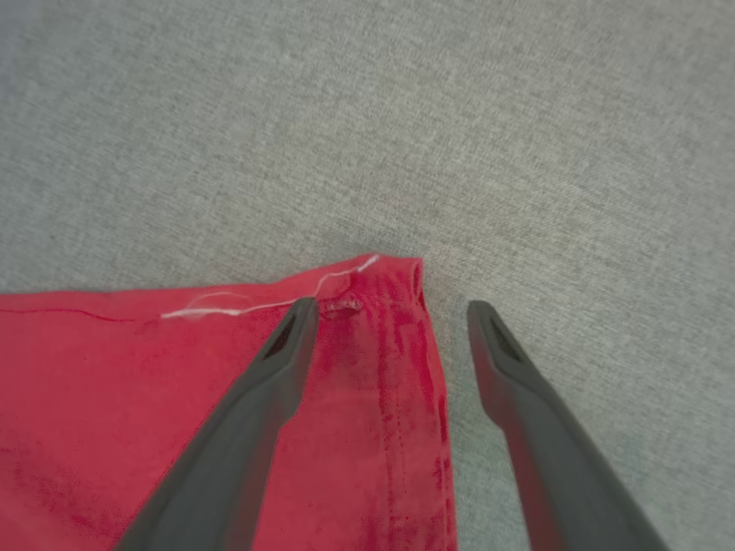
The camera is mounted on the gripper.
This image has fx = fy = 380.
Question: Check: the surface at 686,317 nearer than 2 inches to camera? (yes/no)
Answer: no

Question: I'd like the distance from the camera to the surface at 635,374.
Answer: 4.7 inches

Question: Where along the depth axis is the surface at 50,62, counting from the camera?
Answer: 5.3 inches

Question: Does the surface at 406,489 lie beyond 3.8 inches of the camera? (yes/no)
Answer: yes

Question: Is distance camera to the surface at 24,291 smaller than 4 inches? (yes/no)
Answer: no

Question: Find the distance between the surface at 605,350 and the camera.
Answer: 4.7 inches

